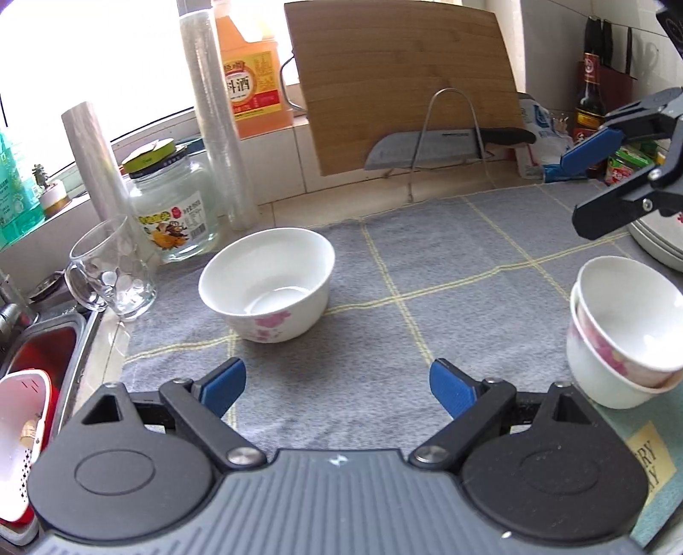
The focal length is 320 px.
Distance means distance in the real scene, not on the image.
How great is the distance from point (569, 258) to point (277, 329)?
310mm

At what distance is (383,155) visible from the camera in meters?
0.379

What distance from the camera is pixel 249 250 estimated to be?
28.2cm

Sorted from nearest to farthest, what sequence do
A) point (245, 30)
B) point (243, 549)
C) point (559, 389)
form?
1. point (243, 549)
2. point (559, 389)
3. point (245, 30)

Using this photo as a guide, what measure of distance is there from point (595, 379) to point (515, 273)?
151 millimetres

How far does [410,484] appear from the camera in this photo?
47mm

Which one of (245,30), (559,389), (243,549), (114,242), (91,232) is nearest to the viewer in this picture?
(243,549)

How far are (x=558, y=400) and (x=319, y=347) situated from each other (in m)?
0.188

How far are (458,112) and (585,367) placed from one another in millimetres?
374

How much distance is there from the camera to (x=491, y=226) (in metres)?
0.343

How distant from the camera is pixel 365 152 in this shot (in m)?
0.375

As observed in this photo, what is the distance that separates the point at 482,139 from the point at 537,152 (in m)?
0.132

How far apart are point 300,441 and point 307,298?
0.095 meters

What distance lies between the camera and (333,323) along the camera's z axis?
26.0 cm

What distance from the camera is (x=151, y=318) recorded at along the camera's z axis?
0.296 meters

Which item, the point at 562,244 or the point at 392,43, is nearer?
the point at 562,244

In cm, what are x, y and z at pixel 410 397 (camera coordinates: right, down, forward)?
(4.8, 7.5, 20.2)

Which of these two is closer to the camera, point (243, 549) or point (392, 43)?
point (243, 549)

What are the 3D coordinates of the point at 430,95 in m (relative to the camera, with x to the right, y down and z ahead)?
(0.126, -0.260, 0.367)

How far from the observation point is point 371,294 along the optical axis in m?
0.282

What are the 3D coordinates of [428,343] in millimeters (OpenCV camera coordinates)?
(69, 44, 234)

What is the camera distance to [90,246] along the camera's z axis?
276mm

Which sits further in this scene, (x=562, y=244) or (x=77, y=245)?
(x=562, y=244)
